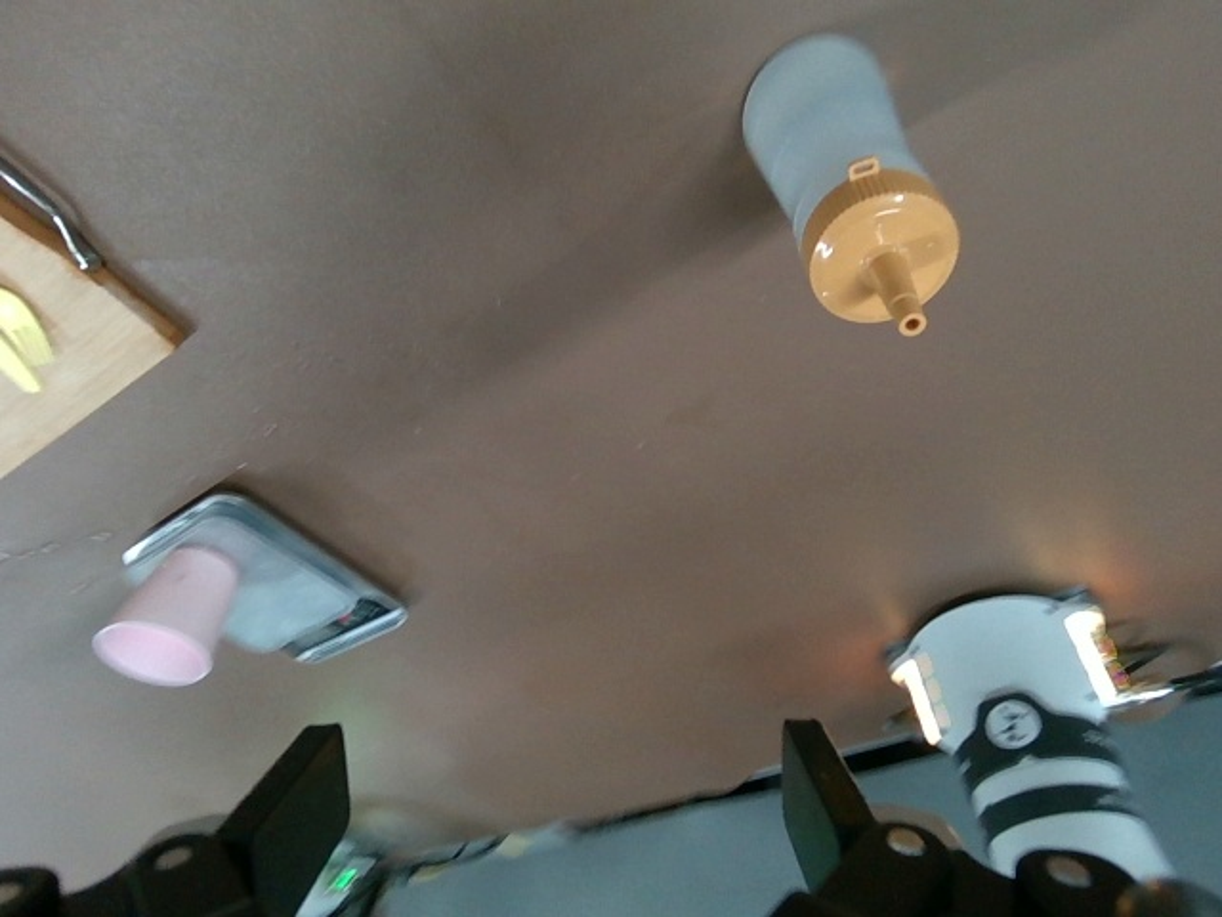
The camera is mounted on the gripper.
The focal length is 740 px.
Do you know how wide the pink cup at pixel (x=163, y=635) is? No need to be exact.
I'd put it at 7 centimetres.
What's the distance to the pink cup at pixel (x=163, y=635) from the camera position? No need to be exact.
I'd estimate 53 centimetres.
